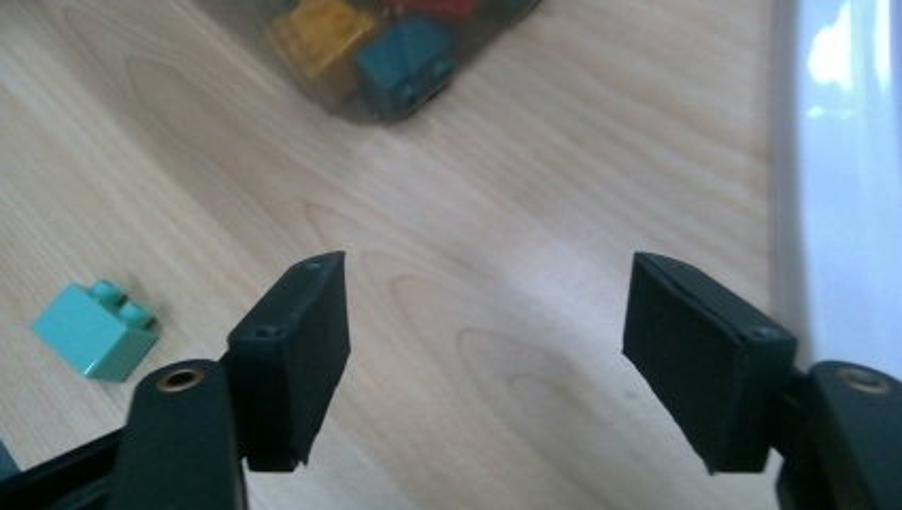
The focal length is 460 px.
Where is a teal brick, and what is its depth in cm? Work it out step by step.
Position in the image: (92, 324)
Endpoints: (60, 295), (137, 362)
Size in pixels = √((137 - 60)² + (362 - 295)²) = 102 px
Physical size ≈ 3.3 cm
Depth = focal length · physical size / size in pixels = 460 · 3.3 / 102 = 14.9 cm
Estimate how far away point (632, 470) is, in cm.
13.1
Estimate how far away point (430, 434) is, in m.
0.141
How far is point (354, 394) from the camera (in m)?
0.148
